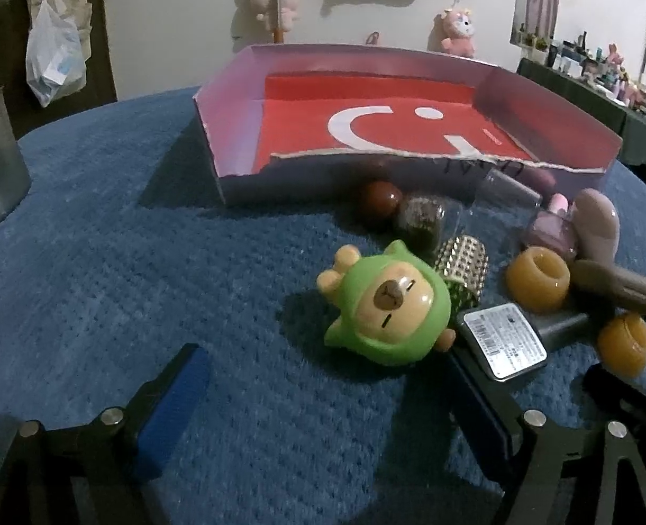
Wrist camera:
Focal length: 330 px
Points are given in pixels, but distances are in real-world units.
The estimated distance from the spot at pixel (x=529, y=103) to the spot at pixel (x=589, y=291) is 273 mm.
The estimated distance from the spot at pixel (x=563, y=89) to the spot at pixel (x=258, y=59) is 1359 mm.
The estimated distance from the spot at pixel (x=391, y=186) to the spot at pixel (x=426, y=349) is 93 mm.
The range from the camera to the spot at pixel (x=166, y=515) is 73 mm.
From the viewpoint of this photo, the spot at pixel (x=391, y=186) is 165 mm away.
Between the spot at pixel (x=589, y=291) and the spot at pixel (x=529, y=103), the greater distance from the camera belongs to the spot at pixel (x=529, y=103).
